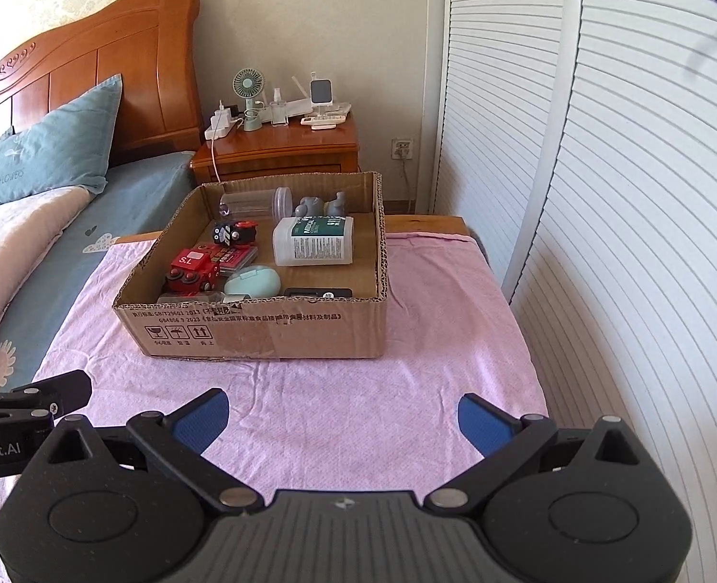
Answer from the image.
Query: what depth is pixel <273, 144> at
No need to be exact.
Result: 92 cm
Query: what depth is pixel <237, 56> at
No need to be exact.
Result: 100 cm
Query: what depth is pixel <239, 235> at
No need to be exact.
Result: 39 cm
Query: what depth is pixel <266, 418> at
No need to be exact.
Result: 28 cm
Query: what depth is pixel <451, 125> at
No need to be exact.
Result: 111 cm
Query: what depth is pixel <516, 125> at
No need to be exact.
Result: 68 cm
